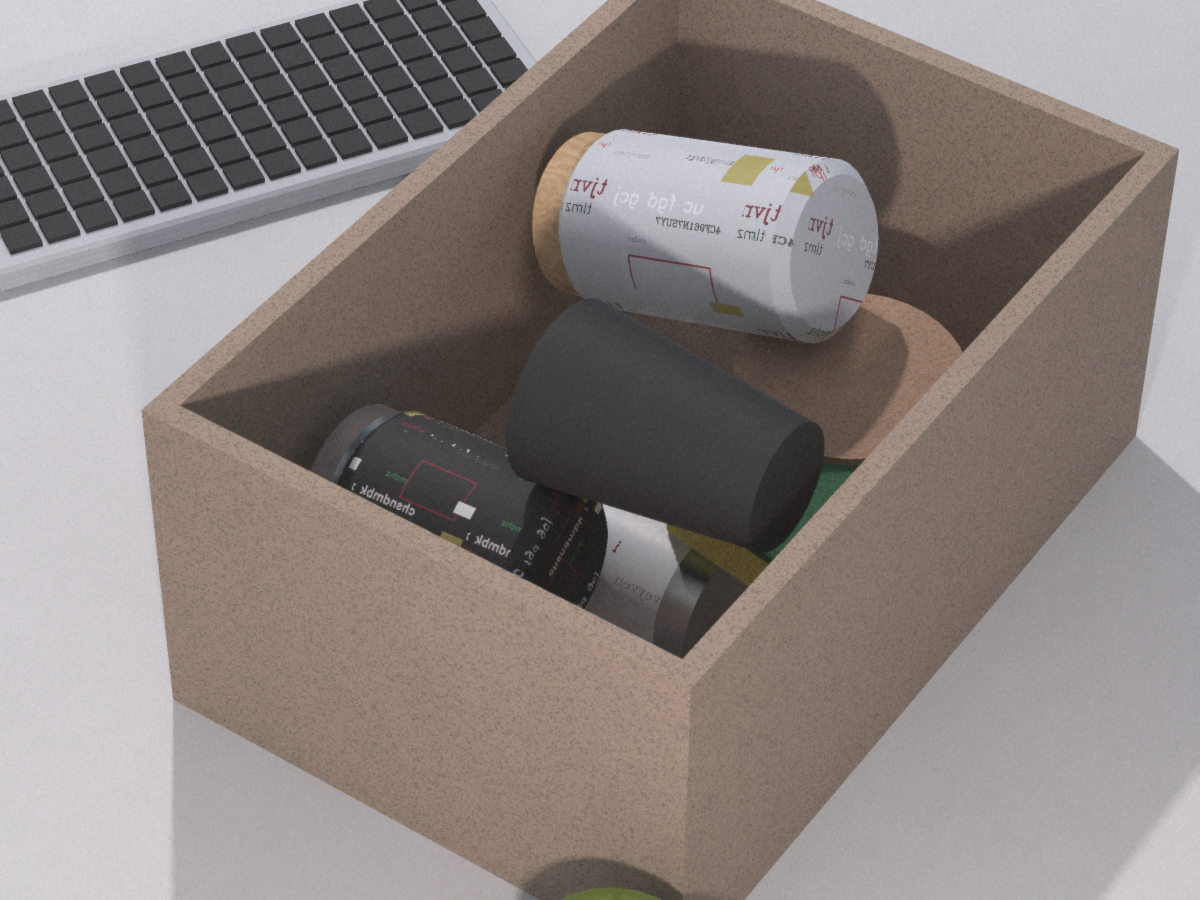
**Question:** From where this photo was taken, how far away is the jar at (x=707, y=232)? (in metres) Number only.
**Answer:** 1.53

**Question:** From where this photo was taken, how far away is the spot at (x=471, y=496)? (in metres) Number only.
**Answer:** 1.50

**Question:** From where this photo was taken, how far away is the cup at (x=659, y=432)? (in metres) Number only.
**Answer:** 1.43

